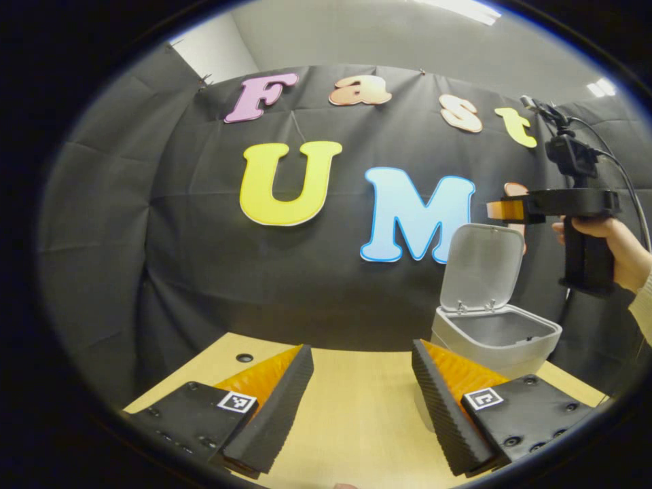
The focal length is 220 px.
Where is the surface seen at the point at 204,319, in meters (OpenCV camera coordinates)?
(-0.532, 0.351, 0.780)

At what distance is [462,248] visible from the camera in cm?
40.8

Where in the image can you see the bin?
(496,333)

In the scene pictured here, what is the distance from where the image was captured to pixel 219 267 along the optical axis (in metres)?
0.76

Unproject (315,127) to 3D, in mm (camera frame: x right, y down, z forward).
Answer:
(-57, -515, 736)

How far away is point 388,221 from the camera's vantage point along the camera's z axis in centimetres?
67.5

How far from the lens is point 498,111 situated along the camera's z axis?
2.151ft

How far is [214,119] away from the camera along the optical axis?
789 millimetres

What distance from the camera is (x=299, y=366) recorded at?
0.377 ft

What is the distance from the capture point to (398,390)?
1.535 ft

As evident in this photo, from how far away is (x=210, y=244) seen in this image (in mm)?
766

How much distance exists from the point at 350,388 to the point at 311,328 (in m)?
0.29

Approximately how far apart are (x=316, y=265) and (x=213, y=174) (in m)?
0.60

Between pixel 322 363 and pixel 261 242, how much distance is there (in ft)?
1.70

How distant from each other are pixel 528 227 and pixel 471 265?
0.62 m
